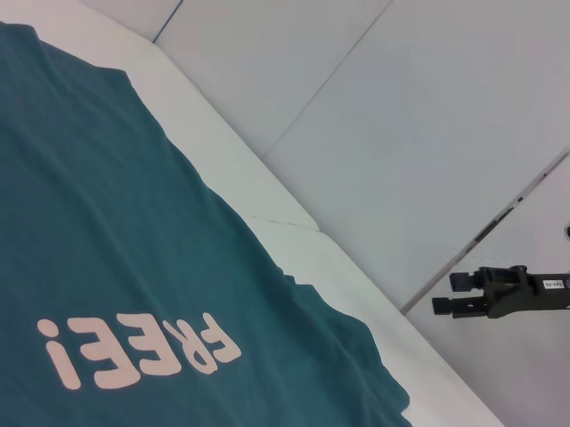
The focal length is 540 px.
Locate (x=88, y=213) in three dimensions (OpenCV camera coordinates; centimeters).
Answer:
(-15.9, -0.4, 45.4)

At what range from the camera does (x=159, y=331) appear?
1.303 feet

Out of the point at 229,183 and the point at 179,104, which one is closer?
the point at 229,183

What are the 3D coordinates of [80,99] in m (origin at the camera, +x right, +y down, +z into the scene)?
(-0.230, -0.137, 0.634)

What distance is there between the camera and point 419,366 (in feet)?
2.393

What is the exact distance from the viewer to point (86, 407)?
29.8 centimetres

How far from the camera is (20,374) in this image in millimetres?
286

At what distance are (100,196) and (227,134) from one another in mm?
536

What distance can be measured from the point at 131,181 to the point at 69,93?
151 millimetres

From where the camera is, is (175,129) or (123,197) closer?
(123,197)

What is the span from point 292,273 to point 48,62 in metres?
0.382

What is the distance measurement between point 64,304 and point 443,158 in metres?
0.669

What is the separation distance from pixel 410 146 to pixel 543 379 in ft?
1.316

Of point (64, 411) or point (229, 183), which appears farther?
point (229, 183)

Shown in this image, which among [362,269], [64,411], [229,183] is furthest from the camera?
[362,269]

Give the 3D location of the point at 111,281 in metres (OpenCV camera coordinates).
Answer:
(-0.124, 0.047, 0.403)

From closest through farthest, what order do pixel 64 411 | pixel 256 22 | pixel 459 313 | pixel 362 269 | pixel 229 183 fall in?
pixel 64 411
pixel 459 313
pixel 229 183
pixel 362 269
pixel 256 22

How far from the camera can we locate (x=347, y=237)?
93.6 cm

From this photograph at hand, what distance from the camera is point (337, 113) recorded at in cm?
96.5

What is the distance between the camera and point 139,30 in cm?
113.4

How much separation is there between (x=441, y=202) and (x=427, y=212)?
27 millimetres

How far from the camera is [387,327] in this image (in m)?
0.766

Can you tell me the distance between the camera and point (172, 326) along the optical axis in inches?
16.25
